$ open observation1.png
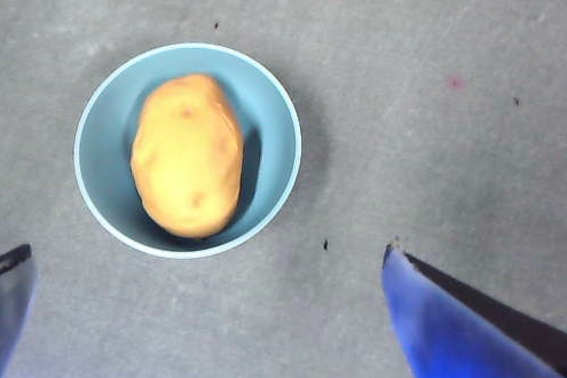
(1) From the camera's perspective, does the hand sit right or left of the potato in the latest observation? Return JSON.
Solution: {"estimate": "right"}
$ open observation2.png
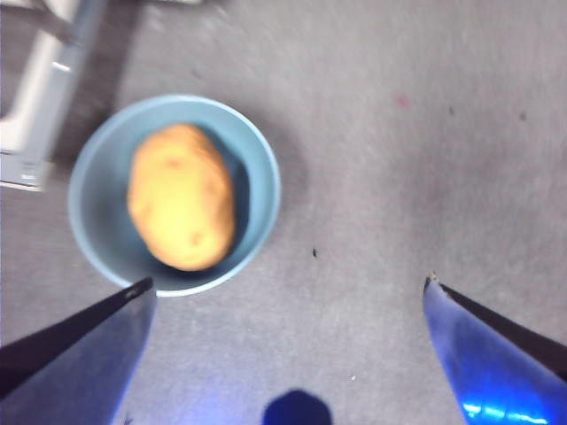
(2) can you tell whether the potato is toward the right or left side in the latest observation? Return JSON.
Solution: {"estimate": "left"}
